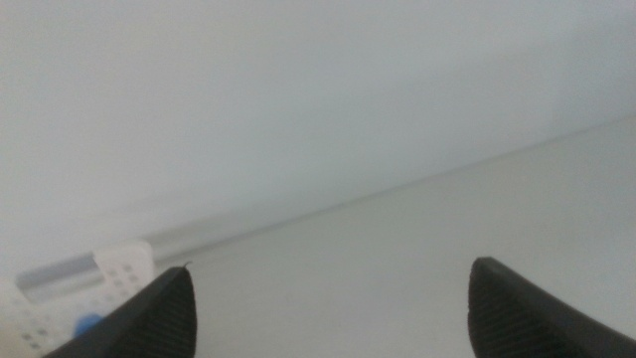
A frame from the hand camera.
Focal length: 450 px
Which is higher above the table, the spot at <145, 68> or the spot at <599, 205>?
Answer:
the spot at <145, 68>
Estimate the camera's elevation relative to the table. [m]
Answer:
0.457 m
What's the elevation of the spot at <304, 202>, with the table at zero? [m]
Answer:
0.032 m
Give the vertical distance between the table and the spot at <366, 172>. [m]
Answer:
0.051 m
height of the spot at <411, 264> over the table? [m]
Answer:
0.000 m
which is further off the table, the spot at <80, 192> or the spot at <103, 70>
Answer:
the spot at <103, 70>
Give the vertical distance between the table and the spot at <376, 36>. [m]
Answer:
0.244 m
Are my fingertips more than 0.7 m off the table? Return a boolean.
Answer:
false
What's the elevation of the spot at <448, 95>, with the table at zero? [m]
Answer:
0.139 m
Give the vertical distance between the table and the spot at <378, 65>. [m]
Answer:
0.207 m
